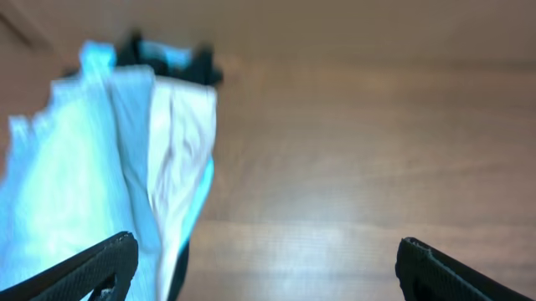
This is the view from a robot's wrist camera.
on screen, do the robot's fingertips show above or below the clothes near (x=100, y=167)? In the shot, the robot's fingertips are below the clothes near (x=100, y=167).
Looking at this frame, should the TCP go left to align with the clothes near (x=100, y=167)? Yep
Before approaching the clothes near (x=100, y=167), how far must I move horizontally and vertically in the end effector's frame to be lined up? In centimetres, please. Go 25 centimetres left and 12 centimetres down.
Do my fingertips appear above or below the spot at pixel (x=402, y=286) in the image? The fingertips appear above the spot at pixel (x=402, y=286) in the image.
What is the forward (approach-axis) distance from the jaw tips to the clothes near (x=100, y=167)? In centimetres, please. The clothes near (x=100, y=167): 27 centimetres.
